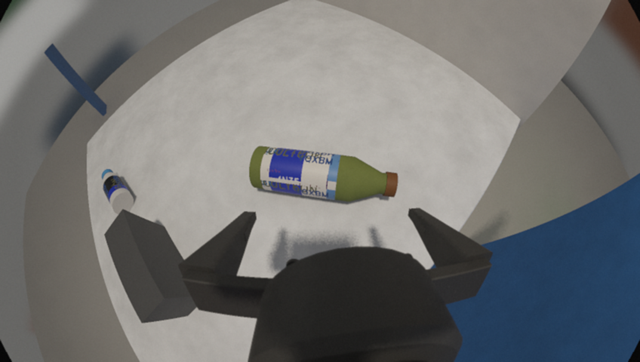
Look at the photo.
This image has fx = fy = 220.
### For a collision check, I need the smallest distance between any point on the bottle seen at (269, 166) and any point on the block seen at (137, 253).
14.9 centimetres

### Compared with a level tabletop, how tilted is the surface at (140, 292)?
0 deg

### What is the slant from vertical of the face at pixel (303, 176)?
58 deg

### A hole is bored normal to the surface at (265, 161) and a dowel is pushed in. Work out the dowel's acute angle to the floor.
83 deg

